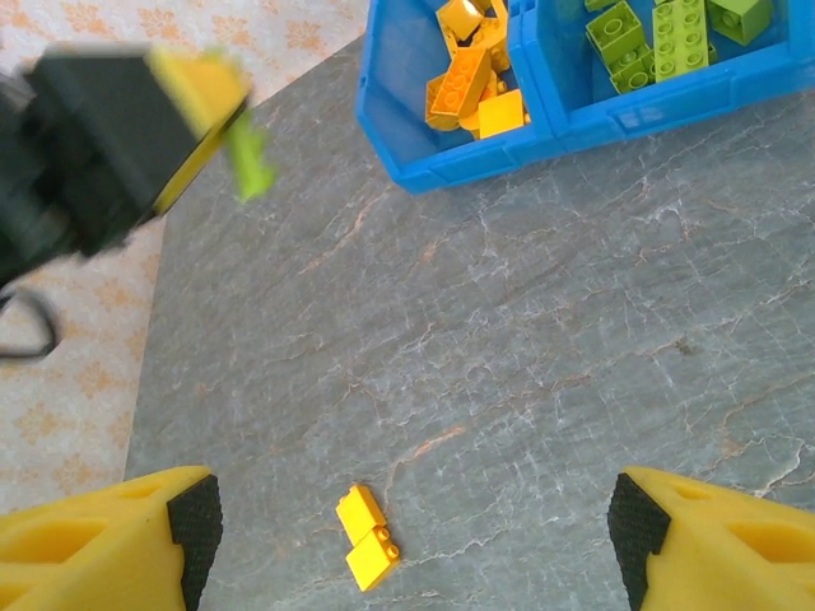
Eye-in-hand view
[request] Depth to the green brick located at (680, 31), please. Round it.
[reply] 34 cm
[request] What's the left-right separation from the fingertips to the bright blue plastic bin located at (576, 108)? Round it.
[reply] 12 cm right
[request] How far apart sideways are the gripper tips and the green brick located at (680, 31), and in what direction? Round it.
[reply] 18 cm right
[request] What depth would a depth sensor at the camera report for the bright blue plastic bin? Round it.
[reply] 37 cm
